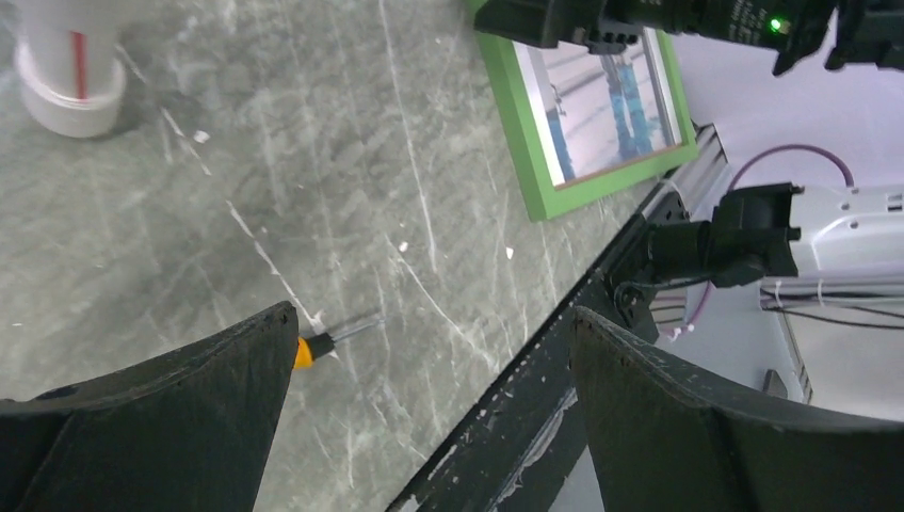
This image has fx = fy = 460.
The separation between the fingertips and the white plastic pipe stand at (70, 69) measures 170 millimetres.
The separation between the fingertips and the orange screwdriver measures 145 millimetres.
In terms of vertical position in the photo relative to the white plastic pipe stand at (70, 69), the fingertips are further down.
